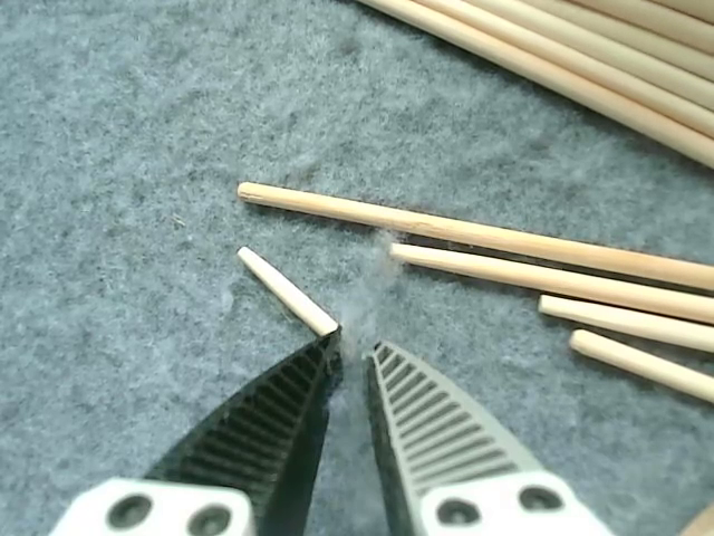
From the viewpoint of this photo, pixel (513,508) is seven centimetres away.
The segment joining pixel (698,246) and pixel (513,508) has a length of ten centimetres.
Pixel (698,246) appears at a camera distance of thirteen centimetres.
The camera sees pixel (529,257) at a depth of thirteen centimetres.
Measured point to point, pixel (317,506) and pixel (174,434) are five centimetres apart.
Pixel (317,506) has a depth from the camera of fourteen centimetres.
